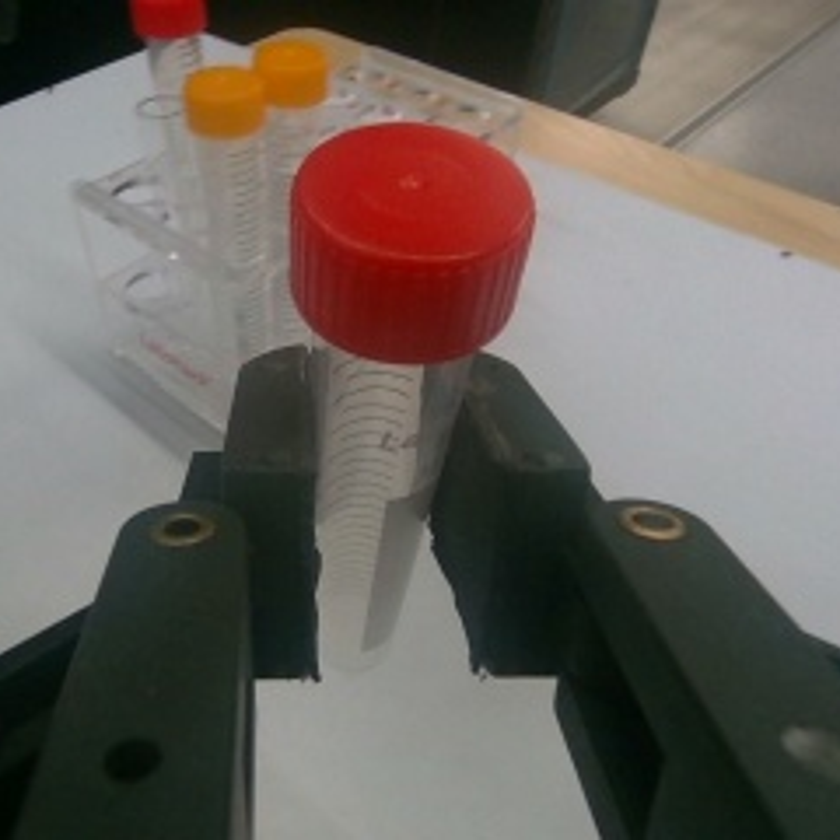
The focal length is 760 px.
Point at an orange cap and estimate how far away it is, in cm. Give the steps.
Position in the image: (288, 61)
Edge pixels: (257, 73), (327, 73)
Span in pixels = 327 − 257 = 70 px
Physical span ≈ 1.9 cm
Distance from the camera = focal length × physical span ÷ span in pixels = 760 × 1.9 ÷ 70 = 20.6 cm
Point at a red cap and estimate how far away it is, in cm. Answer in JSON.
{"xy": [414, 201], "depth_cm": 5.6}
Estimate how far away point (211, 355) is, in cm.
25.1
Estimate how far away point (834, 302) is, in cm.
32.8
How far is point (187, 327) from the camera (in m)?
0.254
